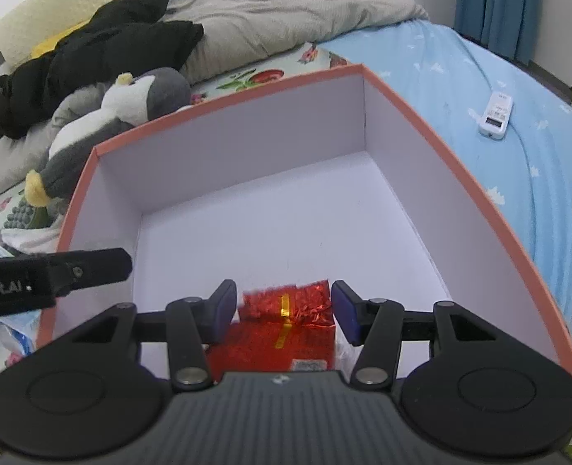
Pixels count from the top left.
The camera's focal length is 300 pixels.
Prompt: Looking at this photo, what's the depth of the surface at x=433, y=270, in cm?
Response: Somewhere near 25.8 cm.

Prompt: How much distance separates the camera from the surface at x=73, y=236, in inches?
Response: Around 8.8 in.

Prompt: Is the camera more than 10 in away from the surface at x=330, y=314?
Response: No.

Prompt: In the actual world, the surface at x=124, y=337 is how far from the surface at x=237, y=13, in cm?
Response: I get 71.4 cm.

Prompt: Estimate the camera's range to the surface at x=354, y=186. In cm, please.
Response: 33.4 cm from the camera.

